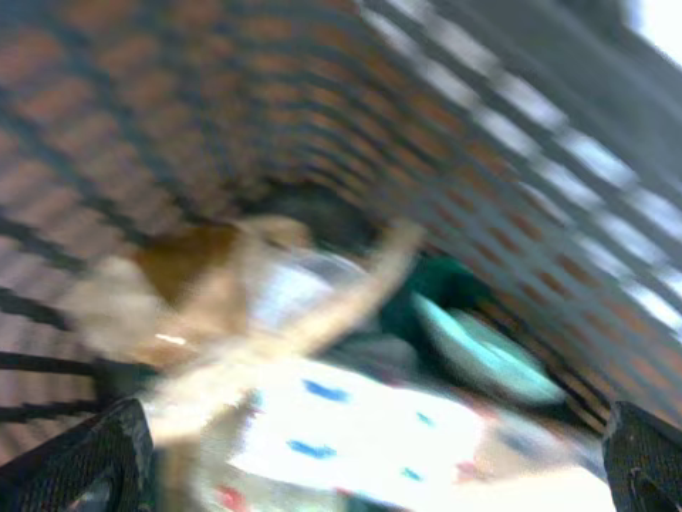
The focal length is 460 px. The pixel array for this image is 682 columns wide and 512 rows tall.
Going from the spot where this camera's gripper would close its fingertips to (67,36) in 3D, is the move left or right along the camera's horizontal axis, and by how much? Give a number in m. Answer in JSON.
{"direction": "left", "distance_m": 0.109}

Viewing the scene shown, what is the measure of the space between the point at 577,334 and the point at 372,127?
17.2 cm

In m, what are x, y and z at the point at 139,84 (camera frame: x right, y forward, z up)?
(-0.091, 0.216, 0.078)

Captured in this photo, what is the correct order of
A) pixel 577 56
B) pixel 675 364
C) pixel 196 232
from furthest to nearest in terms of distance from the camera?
pixel 196 232
pixel 675 364
pixel 577 56

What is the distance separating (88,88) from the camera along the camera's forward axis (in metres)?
0.201

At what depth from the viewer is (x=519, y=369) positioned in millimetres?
227

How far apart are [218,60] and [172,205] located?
10.1cm

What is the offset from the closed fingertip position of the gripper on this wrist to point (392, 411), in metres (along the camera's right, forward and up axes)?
(0.015, 0.107, -0.034)

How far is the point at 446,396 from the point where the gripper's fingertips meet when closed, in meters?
0.121

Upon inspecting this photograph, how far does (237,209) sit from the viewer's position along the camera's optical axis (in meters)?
0.352

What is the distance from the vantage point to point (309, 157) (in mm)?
336

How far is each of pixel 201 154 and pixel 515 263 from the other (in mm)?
196

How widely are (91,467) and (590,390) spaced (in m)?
0.292

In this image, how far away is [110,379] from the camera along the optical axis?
1.084 ft

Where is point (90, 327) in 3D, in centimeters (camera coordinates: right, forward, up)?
(-16.0, 30.7, -4.6)

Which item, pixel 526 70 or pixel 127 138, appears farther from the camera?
pixel 127 138

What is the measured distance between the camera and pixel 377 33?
0.725 ft

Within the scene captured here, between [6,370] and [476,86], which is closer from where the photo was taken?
[476,86]

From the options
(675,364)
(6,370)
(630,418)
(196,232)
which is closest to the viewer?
(630,418)

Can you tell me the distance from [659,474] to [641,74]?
5.33 inches

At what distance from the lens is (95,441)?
0.081m

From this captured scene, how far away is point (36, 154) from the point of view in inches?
8.08

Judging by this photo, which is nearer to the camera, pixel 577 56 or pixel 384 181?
pixel 577 56

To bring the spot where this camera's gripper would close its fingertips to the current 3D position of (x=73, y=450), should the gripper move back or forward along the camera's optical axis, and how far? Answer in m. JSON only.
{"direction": "back", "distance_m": 0.019}

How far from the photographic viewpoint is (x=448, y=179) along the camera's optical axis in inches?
10.17

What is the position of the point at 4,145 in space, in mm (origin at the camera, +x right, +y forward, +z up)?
(-133, 193, 44)

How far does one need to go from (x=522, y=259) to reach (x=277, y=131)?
17.5 cm
